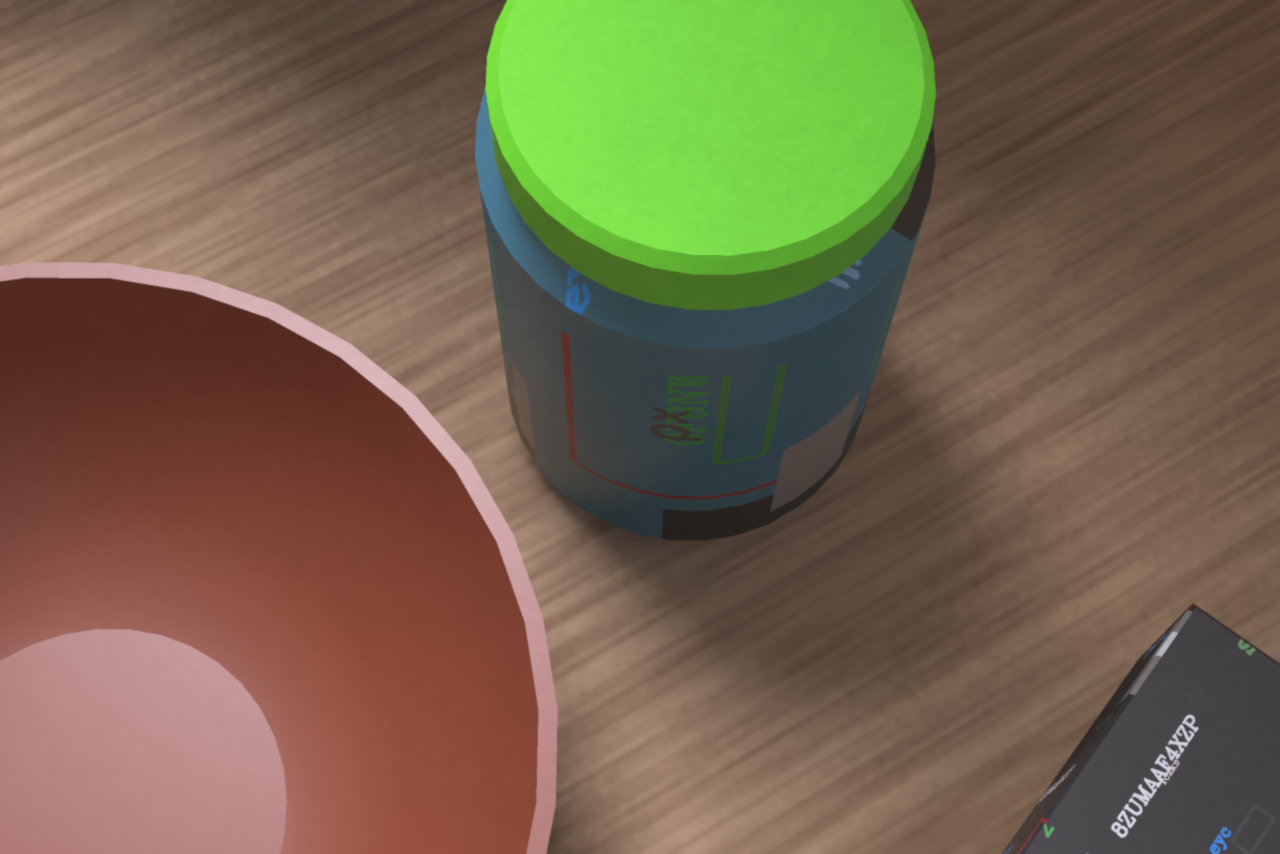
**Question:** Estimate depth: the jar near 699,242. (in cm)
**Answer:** About 25.3 centimetres.

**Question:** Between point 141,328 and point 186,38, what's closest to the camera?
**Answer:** Point 141,328, by the look of it.

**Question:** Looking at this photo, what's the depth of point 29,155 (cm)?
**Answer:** Point 29,155 sits about 38.7 centimetres away.

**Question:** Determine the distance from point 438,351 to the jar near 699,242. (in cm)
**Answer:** It's about 12.7 centimetres.

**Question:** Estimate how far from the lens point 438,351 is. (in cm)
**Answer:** Depth: 36.9 centimetres.

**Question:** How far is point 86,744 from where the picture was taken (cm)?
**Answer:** 33.3 centimetres from the camera.

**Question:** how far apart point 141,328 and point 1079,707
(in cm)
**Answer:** Just about 18.8 centimetres.

